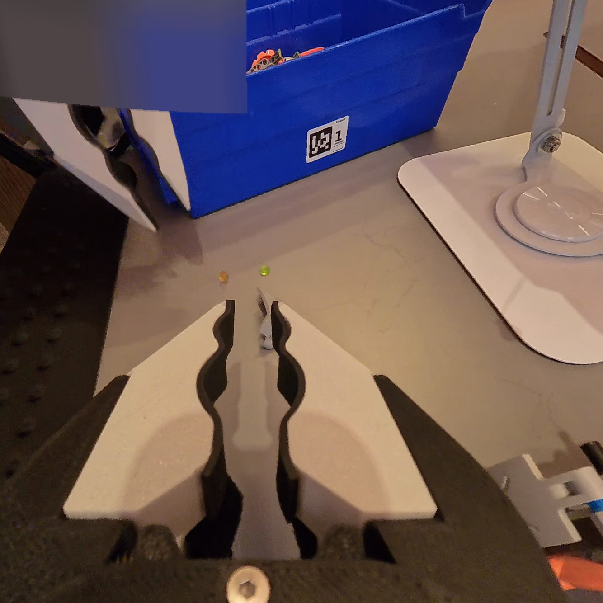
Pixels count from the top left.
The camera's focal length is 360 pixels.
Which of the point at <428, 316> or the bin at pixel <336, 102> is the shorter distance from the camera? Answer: the point at <428, 316>
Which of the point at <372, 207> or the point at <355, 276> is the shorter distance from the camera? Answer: the point at <355, 276>
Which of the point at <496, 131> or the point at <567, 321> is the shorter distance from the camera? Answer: the point at <567, 321>
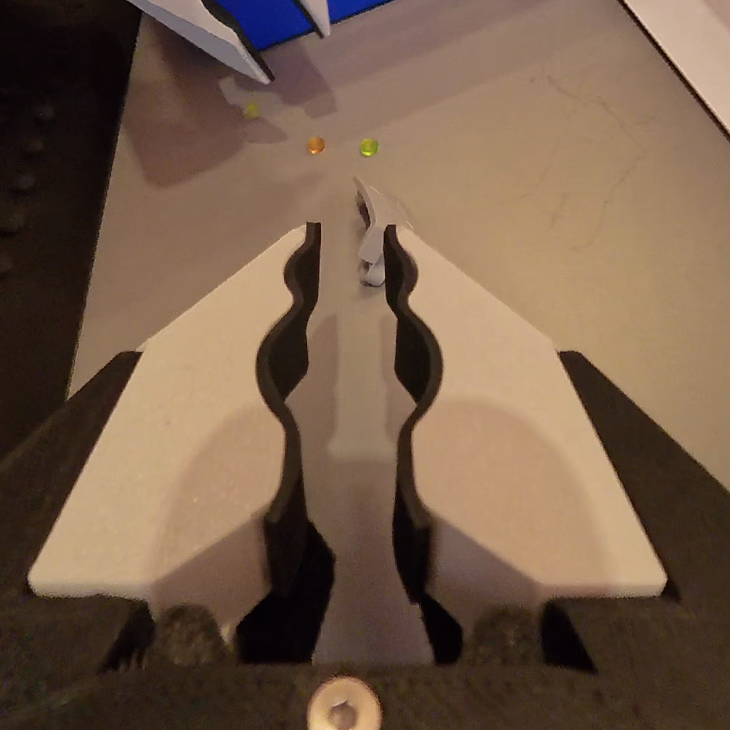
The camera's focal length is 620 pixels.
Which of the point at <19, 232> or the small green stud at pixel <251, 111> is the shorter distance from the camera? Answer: the point at <19, 232>
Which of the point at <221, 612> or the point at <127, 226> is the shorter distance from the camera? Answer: the point at <221, 612>
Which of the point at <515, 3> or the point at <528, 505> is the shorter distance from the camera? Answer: the point at <528, 505>
